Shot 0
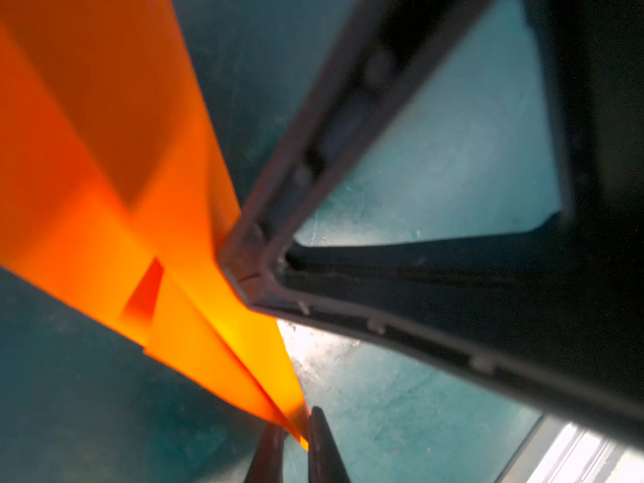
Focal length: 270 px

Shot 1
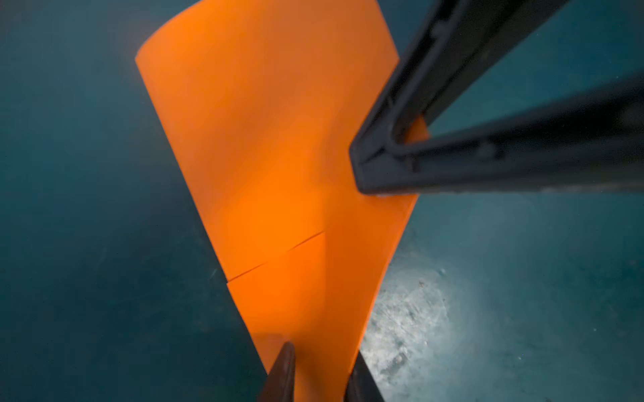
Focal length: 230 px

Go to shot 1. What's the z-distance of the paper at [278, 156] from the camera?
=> 11.4cm
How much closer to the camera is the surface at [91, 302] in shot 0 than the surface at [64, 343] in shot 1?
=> 3.2cm
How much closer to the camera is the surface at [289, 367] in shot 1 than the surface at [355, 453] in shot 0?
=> 3.2cm
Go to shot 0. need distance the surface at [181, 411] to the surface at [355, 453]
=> 7.3cm
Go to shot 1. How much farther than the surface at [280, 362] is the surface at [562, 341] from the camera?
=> 4.0cm
